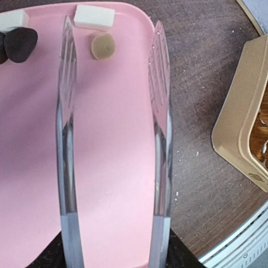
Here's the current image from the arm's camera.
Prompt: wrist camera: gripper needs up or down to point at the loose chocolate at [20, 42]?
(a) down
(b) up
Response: (b)

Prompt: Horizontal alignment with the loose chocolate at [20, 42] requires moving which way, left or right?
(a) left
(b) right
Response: (a)

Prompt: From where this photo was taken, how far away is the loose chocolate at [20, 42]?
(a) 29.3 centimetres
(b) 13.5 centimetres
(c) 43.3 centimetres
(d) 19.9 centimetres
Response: (b)

